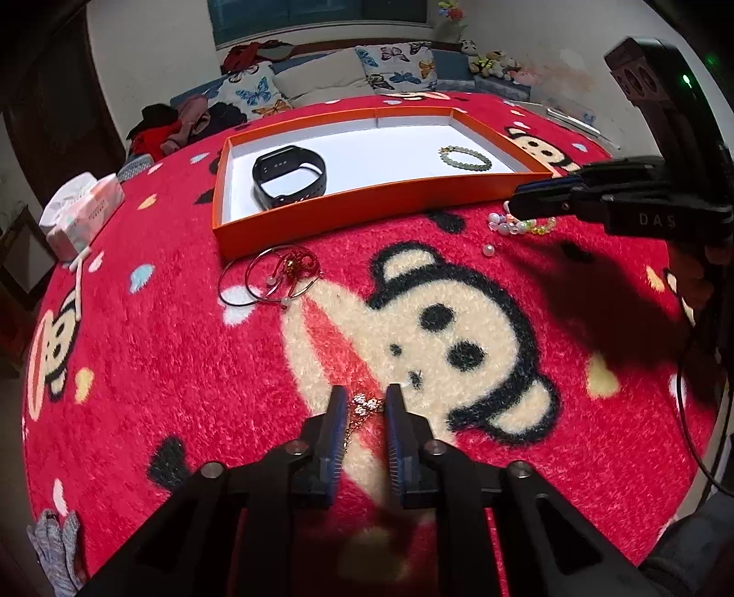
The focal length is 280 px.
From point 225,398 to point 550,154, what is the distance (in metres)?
0.47

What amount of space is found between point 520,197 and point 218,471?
19.7 centimetres

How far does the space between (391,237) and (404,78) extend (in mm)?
1963

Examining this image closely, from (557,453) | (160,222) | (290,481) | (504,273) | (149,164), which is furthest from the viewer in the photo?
(149,164)

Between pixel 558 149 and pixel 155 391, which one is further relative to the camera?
pixel 558 149

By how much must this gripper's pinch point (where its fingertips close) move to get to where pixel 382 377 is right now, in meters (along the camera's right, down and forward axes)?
(0.007, -0.007, 0.004)

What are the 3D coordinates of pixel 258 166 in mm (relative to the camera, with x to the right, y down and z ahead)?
(-99, -139, 215)

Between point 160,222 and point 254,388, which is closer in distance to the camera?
point 254,388

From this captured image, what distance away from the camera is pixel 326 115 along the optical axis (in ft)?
0.88

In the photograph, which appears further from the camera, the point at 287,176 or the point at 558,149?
the point at 558,149

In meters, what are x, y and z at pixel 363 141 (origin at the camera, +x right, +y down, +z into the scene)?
(-0.005, -0.203, 0.276)

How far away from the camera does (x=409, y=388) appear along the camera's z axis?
0.13m

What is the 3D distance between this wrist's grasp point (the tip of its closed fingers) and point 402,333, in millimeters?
37

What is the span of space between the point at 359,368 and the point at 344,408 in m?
0.03

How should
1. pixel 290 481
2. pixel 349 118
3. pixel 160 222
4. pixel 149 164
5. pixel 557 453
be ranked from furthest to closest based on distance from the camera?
pixel 149 164
pixel 349 118
pixel 160 222
pixel 557 453
pixel 290 481

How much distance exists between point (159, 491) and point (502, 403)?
18.7cm

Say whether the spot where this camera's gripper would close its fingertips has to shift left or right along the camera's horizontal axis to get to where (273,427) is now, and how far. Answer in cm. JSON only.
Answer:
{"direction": "left", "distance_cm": 4.4}

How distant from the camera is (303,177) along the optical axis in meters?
0.23

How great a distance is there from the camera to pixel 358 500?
0.10 metres

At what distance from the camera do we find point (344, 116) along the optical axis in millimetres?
277

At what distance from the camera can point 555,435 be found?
112 millimetres

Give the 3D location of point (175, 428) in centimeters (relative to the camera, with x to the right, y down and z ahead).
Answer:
(-10.5, 6.0, 11.9)

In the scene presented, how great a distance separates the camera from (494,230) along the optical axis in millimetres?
194

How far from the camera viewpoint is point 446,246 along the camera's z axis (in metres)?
0.18

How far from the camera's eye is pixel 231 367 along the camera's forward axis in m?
0.14

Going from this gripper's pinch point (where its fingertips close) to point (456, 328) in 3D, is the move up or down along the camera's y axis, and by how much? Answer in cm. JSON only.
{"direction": "up", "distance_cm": 3.0}

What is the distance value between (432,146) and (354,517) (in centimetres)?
34.0
